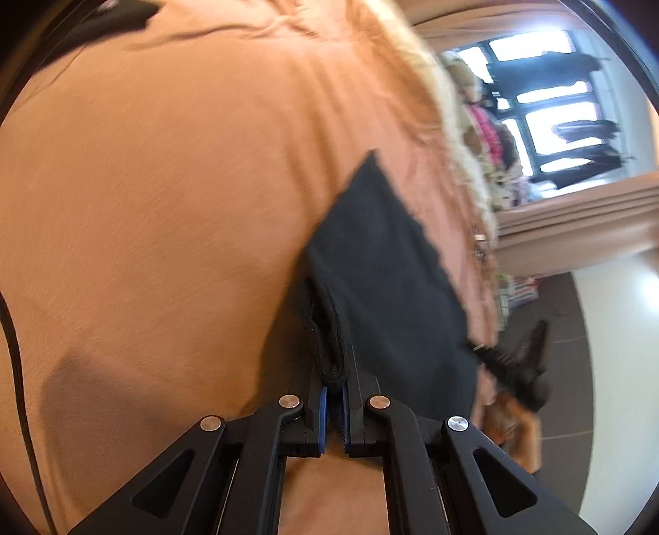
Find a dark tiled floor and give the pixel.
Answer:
[569, 321]

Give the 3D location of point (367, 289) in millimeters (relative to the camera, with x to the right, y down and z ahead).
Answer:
(36, 5, 244)

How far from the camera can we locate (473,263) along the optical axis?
0.730 meters

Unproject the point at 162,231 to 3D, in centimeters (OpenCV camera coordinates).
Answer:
(-9.1, -2.9, 11.2)

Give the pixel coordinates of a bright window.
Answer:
(552, 103)

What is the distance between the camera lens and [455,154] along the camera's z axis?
2.615 ft

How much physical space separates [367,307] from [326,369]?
0.479 feet

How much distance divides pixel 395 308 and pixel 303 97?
0.267 meters

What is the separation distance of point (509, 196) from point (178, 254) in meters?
1.942

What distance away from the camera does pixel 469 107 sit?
111.4 centimetres

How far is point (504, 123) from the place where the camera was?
4.080 ft

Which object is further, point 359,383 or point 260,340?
point 260,340

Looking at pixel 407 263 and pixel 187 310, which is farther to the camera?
pixel 407 263

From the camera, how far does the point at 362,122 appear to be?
34.1cm

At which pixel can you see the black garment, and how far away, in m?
(383, 264), 0.272 m

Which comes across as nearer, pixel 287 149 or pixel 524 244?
pixel 287 149

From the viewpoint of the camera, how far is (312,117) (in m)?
0.236

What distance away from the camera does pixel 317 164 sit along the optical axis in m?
0.225

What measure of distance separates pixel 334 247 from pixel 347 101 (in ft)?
0.914

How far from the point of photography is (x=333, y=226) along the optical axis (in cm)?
22.1
